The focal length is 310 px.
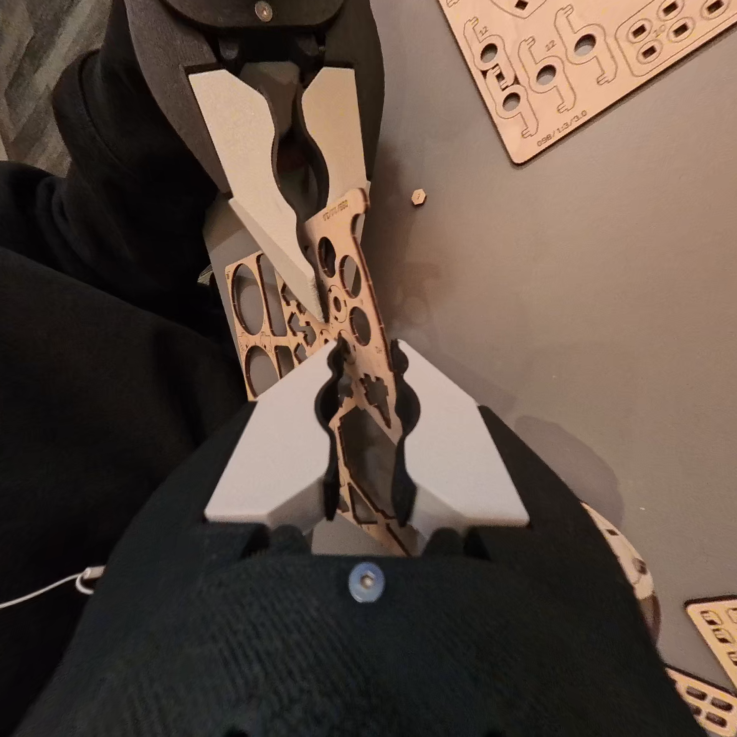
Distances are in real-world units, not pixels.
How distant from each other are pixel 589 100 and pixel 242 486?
207 mm

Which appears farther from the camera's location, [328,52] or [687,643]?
[687,643]

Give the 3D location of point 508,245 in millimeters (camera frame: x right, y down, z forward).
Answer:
(75, -66, 165)

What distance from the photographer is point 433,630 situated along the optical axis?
45mm

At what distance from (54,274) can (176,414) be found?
135 mm

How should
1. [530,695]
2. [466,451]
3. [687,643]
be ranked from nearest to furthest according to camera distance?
[530,695] < [466,451] < [687,643]

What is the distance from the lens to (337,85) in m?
0.127

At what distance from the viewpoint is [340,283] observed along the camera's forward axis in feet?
0.453

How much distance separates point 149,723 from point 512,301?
186 millimetres

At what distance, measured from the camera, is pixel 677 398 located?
0.144 meters

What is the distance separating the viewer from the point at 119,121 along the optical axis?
19.4 cm

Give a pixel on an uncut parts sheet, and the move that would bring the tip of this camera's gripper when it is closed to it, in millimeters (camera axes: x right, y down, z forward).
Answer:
(578, 71), offset (94, -119, -14)

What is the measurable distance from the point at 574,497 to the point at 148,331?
11.75 inches

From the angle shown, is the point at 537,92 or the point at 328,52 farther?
the point at 537,92

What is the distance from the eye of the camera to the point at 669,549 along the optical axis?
155 mm

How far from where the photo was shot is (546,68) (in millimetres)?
146

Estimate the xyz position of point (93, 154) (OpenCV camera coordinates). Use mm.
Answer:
(-185, -144, 208)

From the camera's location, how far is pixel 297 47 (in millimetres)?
120
